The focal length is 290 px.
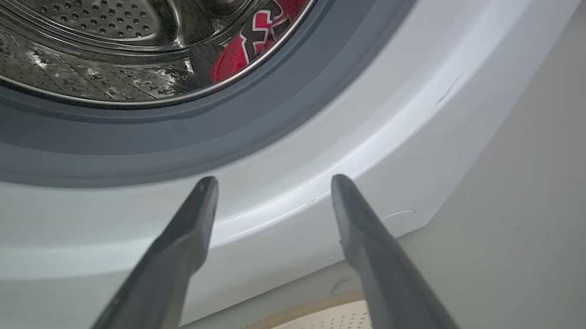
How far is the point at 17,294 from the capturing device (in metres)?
0.231

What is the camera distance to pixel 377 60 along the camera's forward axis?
213mm

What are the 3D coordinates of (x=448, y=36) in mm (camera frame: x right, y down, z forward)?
(116, -96, 219)

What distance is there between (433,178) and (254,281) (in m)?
0.261

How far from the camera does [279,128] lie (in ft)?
0.748

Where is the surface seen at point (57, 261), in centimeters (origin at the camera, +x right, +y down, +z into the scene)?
(-19.2, 8.0, 22.1)

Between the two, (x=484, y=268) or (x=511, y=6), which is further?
(x=484, y=268)

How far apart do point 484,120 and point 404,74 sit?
0.120m

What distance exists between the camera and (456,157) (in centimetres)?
33.4

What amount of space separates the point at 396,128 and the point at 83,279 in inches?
12.40

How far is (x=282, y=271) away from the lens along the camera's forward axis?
0.386 m

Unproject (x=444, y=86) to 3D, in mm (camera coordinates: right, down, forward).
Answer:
(124, -65, 242)

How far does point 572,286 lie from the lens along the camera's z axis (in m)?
0.445

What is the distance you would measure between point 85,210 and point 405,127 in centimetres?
27.3

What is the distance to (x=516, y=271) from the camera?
465 mm

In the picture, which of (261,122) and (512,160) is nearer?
(261,122)

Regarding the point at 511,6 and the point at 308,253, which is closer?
the point at 511,6

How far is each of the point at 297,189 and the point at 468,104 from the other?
171 mm

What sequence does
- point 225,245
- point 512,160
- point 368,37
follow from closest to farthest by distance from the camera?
point 368,37, point 225,245, point 512,160

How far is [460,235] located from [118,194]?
1.731 feet

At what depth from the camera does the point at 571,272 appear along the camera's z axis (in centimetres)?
45.8

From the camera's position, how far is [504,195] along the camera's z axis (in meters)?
0.558

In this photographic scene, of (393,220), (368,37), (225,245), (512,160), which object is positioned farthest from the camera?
(512,160)
